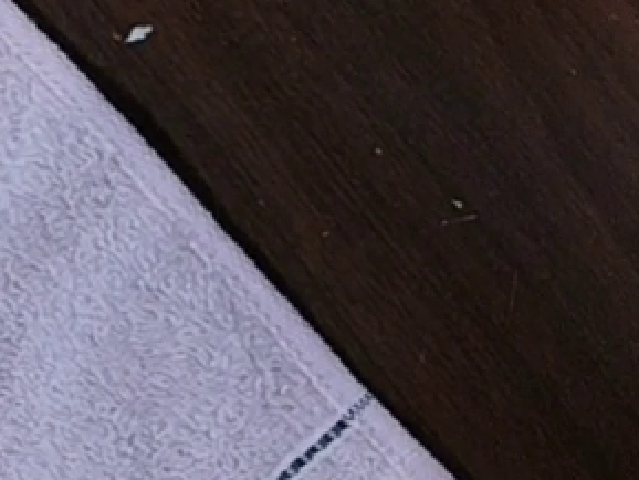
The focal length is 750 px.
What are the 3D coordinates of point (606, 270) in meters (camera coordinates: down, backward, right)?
(0.005, -0.147, 0.059)

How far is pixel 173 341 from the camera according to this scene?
0.468 ft

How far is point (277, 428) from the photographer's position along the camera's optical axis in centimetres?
14.3

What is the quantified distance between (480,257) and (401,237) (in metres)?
0.016

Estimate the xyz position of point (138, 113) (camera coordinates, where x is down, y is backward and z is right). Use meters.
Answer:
(-0.025, -0.144, -0.035)

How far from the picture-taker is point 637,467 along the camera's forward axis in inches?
5.72

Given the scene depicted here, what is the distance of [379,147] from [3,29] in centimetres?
8.1

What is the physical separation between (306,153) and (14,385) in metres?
0.075

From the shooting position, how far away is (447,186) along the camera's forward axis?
146 mm

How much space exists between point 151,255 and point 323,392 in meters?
0.043

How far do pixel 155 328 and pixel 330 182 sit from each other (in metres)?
0.044

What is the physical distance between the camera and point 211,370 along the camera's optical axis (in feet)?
0.468

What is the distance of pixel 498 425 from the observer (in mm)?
145

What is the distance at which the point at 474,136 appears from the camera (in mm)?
146

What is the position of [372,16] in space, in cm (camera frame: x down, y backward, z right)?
(-4.5, -14.7, 1.1)

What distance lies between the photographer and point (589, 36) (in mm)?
148

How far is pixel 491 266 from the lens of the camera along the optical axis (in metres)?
0.146

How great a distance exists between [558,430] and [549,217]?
0.043 m
